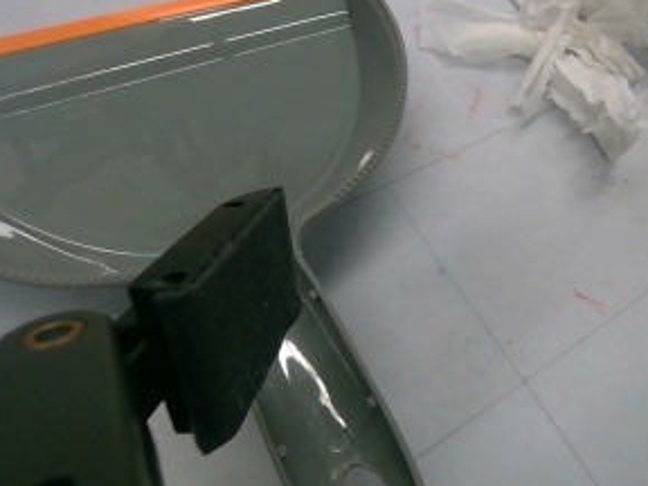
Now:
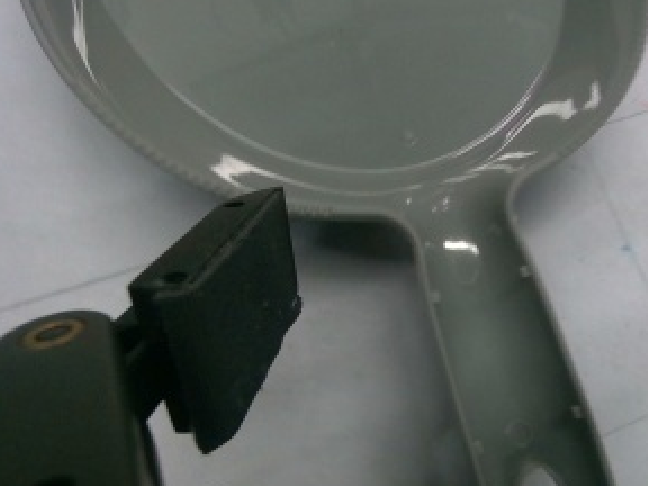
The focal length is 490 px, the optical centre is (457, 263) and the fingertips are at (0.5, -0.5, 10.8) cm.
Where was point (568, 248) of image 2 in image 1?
[390, 280]
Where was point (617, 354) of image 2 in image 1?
[448, 362]
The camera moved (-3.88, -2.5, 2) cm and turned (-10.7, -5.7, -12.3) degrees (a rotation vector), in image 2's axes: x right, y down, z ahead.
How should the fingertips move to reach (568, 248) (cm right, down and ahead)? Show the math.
In image 1: (390, 280)
Lens distortion: small
Without the rotation = (390, 280) rotated by (10.7, 5.7, 12.3) degrees = (446, 179)
Disparity in x = 446 - 568 = -122 px
Pixels from centre = 446 - 457 = -11 px
Depth = (focal length · move right - pixels from centre · move ahead) / disparity = (490 · (-3.88) - (-11) · 2) / (-122) = (-1901.2 - (-22)) / (-122) = -1879.2 / (-122) = 15.4 cm
Right of the camera = (x - centre x) · depth / focal length = (568 - 457) · 15.4 / 490 = 3.5 cm
Down from the camera = (y - centre y) · depth / focal length = (248 - 263) · 15.4 / 490 = -0.5 cm
From the fingertips = (right, down, depth) - fingertips = (3.5, -0.5, 15.4) - (0.5, -0.5, 10.8) = (3.0, 0.0, 4.6) cm
Is that point where the fingertips would close? no
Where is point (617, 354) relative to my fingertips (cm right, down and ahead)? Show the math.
In image 1: (448, 362)
Lens distortion: small
Without the rotation = (448, 362) rotated by (10.7, 5.7, 12.3) degrees = (485, 271)
Disparity in x = 485 - 617 = -132 px
Pixels from centre = 485 - 457 = 28 px
Depth = (focal length · move right - pixels from centre · move ahead) / disparity = (490 · (-3.88) - 28 · 2) / (-132) = (-1901.2 - 56) / (-132) = -1957.2 / (-132) = 14.8 cm
Right of the camera = (x - centre x) · depth / focal length = (617 - 457) · 14.8 / 490 = 4.8 cm
Down from the camera = (y - centre y) · depth / focal length = (354 - 263) · 14.8 / 490 = 2.7 cm
From the fingertips = (right, down, depth) - fingertips = (4.8, 2.7, 14.8) - (0.5, -0.5, 10.8) = (4.3, 3.2, 4.0) cm
Is that point where the fingertips would close? no
